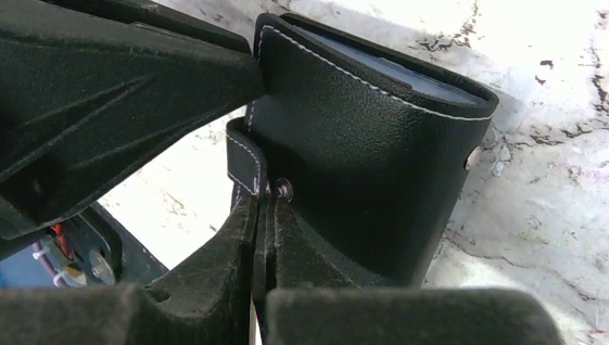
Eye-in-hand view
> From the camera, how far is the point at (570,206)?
12.2 centimetres
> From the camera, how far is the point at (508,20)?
11.1 centimetres
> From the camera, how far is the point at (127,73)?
12.2 centimetres
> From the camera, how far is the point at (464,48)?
12.0 centimetres
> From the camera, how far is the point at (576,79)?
10.8 centimetres
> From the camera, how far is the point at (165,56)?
12.3 centimetres
